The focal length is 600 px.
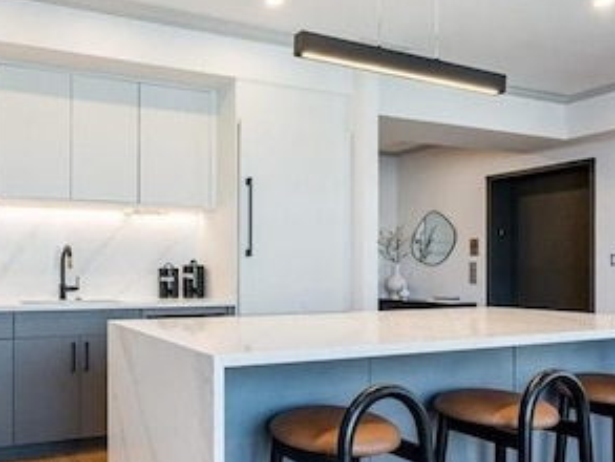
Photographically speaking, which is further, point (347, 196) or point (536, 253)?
point (536, 253)

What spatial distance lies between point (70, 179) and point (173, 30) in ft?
3.71

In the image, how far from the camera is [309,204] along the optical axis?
4.21m

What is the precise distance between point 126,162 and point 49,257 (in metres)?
0.83

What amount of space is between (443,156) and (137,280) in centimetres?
438

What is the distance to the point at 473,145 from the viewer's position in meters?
6.35

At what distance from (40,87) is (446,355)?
9.14 ft

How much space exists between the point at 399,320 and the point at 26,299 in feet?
8.22

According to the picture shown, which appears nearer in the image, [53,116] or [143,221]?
[53,116]

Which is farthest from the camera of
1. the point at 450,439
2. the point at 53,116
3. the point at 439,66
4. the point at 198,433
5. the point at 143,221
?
the point at 143,221

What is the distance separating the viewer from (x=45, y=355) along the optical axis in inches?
125

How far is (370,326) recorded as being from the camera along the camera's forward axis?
7.30 feet

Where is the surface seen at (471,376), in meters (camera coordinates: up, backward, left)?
(-0.55, -2.39, -0.58)

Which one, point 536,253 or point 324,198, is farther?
point 536,253

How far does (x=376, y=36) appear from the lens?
13.9ft

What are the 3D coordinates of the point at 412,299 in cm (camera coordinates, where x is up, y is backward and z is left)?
(-77, -697, -108)

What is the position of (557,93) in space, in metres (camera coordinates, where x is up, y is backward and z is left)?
(1.15, -5.83, -2.04)

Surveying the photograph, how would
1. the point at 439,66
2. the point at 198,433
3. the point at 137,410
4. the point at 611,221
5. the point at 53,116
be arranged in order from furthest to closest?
the point at 611,221
the point at 53,116
the point at 439,66
the point at 137,410
the point at 198,433

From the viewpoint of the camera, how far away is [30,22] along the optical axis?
319 centimetres

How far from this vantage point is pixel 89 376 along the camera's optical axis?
10.8ft

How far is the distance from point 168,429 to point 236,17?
282cm

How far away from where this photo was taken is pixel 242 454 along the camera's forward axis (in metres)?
1.82

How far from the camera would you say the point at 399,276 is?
6844 millimetres
